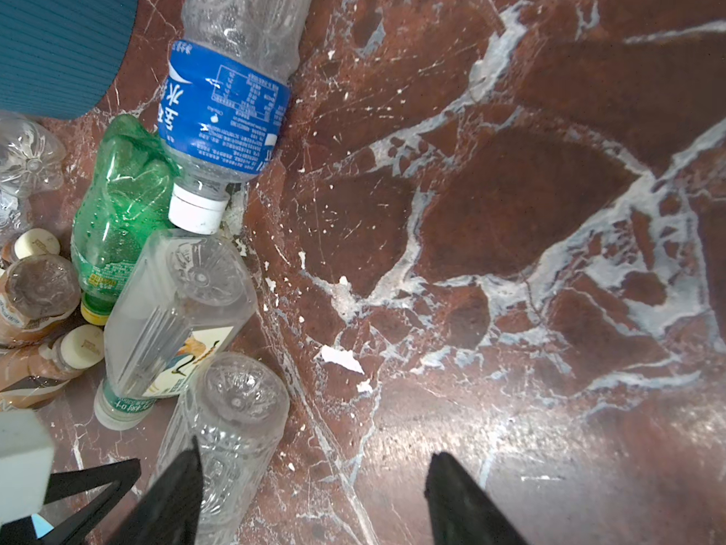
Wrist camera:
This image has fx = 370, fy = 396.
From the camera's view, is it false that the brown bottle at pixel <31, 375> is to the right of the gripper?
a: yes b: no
a
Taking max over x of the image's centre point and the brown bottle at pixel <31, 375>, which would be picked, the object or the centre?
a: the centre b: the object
a
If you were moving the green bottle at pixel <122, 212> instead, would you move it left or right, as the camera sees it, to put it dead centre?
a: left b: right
b
